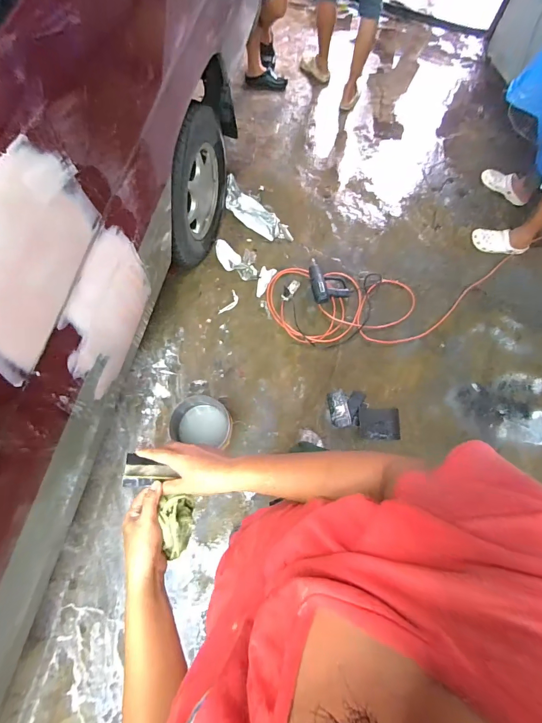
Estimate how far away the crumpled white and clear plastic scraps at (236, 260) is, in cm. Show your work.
Endpoints: (214, 245), (258, 277)
Actual span: about 27.7 cm
Apparent span = sqrt((258 - 214)^2 + (277 - 245)^2) = 54 px
Focal length: about 350 px
Distance from the camera = focal length * actual span / apparent span = 350 * 27.7 / 54 = 179.5 cm
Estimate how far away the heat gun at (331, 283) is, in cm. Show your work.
Endpoints: (315, 261), (315, 302)
Actual span: about 20.3 cm
Apparent span = 302 - 261 = 41 px
Distance from the camera = focal length * actual span / apparent span = 350 * 20.3 / 41 = 173.3 cm
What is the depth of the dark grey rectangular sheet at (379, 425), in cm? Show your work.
Endpoints: (358, 423), (400, 423)
Actual span: about 18.9 cm
Apparent span = 400 - 358 = 42 px
Distance from the camera = focal length * actual span / apparent span = 350 * 18.9 / 42 = 157.5 cm
